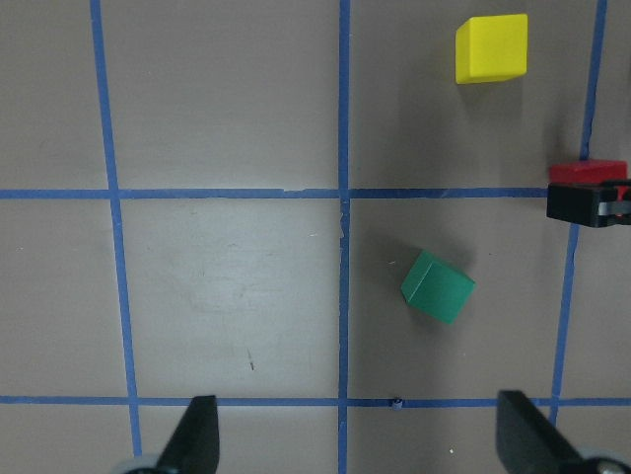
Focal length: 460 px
Please estimate how far the red block lies ahead of the gripper tips along its pointing axis. Give it in mm. Don't use digits. Two hundred sixty-eight millimetres.
Left or right of the gripper: the red block? Right.
